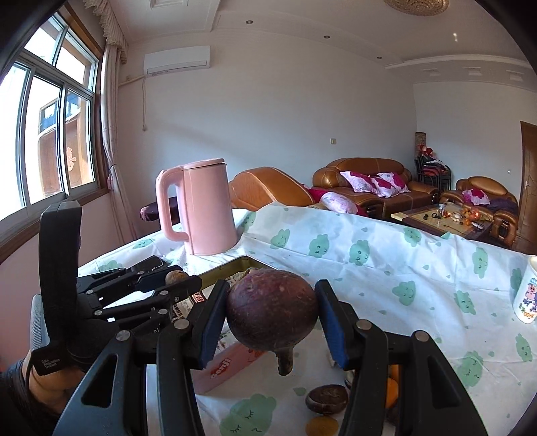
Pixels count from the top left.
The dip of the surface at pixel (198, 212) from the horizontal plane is 87°.
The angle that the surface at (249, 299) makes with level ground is 36°.
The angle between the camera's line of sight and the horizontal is 19°.
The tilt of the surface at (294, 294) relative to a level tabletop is 36°.
